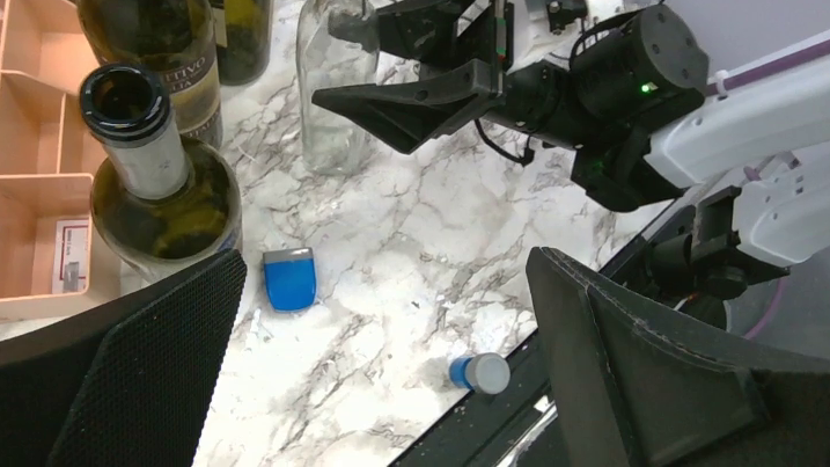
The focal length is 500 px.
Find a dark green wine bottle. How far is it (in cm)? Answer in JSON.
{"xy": [144, 9], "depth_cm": 27.4}
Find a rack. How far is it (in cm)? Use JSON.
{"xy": [38, 56], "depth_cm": 41.9}
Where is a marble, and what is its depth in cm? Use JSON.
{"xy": [424, 228], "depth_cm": 50.4}
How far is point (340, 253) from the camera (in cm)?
47.1
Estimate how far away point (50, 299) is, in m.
0.320
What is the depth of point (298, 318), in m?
0.441
